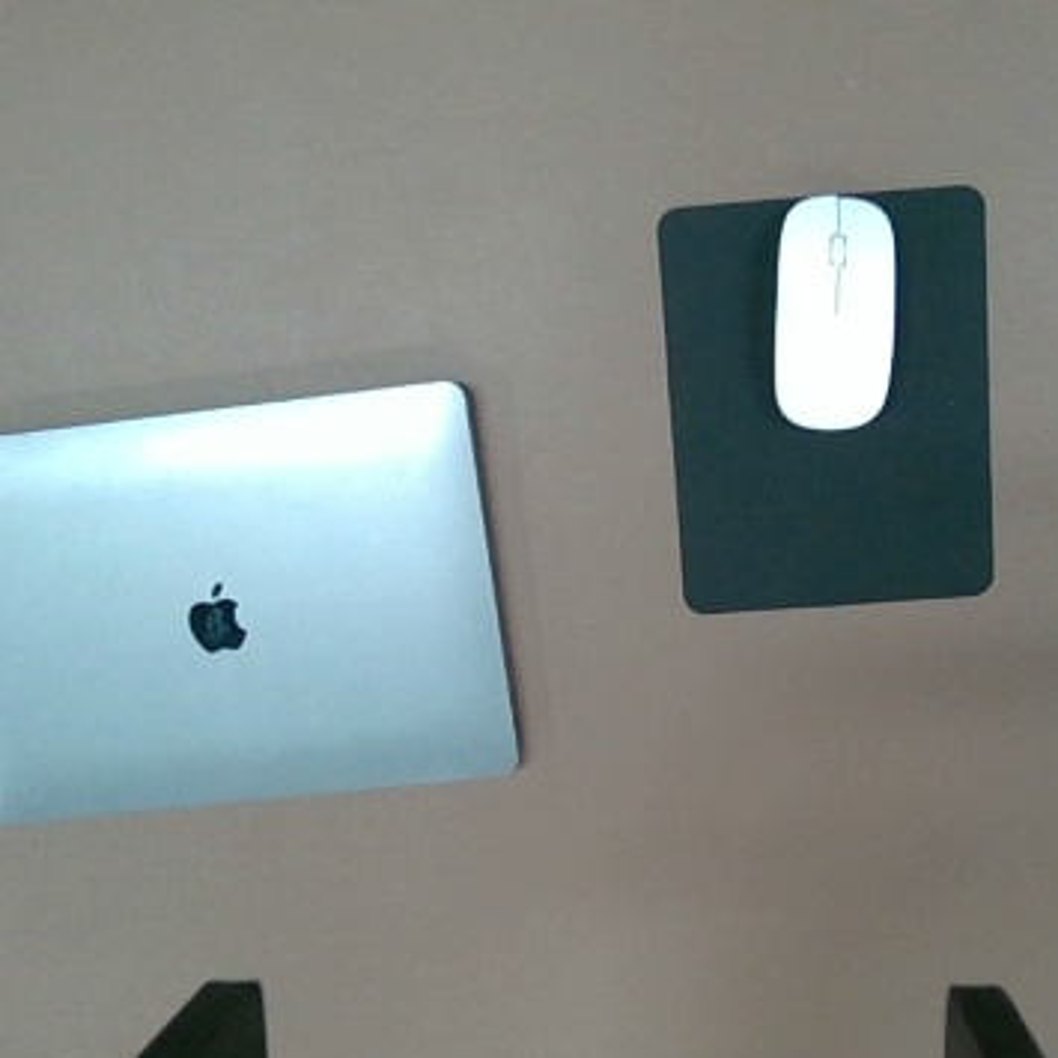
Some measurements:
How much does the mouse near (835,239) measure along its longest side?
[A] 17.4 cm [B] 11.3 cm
[B]

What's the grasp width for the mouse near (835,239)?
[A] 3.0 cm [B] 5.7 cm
[B]

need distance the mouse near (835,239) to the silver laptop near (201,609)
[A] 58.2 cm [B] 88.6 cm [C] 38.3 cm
[C]

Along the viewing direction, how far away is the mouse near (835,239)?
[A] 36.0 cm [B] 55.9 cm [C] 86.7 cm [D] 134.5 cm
[B]

